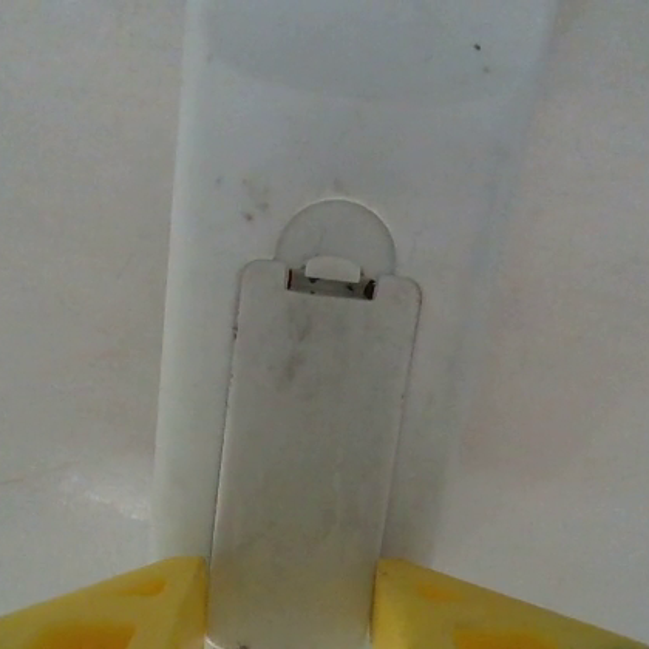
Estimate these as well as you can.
To be in line with the remote control at (332, 139), the fingertips should slide 0.2 inches to the right.
You point straight at the grey battery cover at (317, 465) after moving 0.1 inches to the right and 0.8 inches up.
The gripper's vertical error to the remote control at (332, 139), expressed in its own frame, is 2.5 inches up.
The estimated depth of the remote control at (332, 139) from the camera is 3.1 inches.
